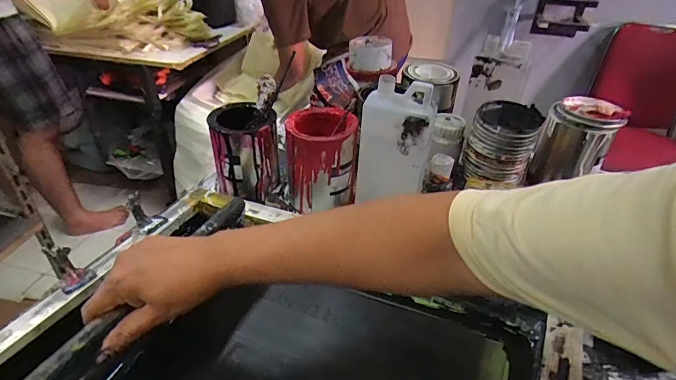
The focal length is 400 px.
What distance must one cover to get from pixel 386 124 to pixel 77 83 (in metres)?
1.661

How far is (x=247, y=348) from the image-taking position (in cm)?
44.2

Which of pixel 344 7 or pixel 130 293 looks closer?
pixel 130 293

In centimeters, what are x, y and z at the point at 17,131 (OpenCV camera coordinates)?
(-119.1, -21.6, 149.4)

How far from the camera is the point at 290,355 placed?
428mm

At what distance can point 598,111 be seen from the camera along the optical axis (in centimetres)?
65.6

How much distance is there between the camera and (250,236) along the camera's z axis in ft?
1.209

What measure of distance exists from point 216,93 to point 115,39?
16.35 inches

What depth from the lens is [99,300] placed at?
1.177ft

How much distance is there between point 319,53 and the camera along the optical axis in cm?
147.4

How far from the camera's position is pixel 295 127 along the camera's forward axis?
60.8 cm

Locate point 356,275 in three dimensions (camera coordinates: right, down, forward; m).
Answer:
(0.016, 0.075, 0.354)

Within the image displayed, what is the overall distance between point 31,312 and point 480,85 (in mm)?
749

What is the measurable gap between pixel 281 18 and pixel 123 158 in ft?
3.410

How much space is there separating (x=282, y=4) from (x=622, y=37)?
139.4cm

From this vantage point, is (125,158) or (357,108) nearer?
(357,108)

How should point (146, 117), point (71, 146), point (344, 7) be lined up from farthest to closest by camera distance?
point (71, 146) > point (146, 117) > point (344, 7)

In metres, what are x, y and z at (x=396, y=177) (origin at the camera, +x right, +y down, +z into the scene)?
(0.092, -0.020, 0.629)

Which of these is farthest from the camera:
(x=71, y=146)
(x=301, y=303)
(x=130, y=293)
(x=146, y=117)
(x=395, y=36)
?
(x=71, y=146)

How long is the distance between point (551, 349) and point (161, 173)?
173.6 centimetres

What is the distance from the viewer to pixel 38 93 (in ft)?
4.884

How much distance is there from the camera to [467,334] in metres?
0.441

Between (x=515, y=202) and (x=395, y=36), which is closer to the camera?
(x=515, y=202)
